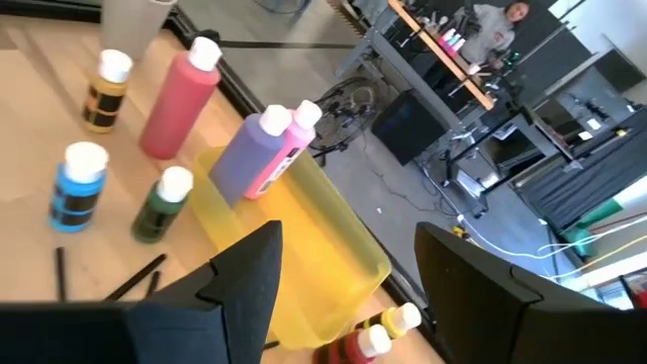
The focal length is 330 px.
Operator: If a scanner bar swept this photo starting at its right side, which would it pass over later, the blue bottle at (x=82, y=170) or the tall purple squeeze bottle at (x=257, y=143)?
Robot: the blue bottle
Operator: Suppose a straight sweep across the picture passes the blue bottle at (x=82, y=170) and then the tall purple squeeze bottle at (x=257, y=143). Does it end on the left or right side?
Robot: right
